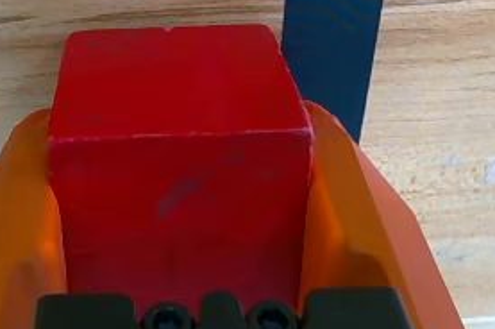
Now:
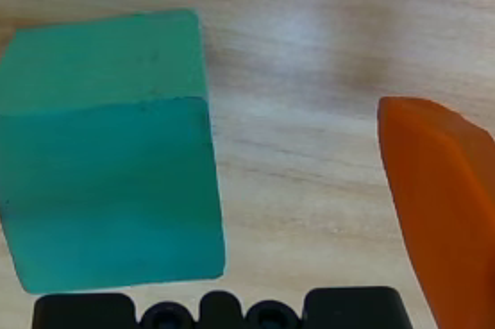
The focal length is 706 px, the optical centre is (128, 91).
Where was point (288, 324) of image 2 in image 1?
on the gripper
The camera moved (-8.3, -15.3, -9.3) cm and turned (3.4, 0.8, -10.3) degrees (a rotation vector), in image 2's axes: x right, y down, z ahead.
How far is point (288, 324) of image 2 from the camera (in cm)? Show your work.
Same point in image 1: it moves with the camera, so can't triangulate
Depth by eye ≈ 7.8 cm
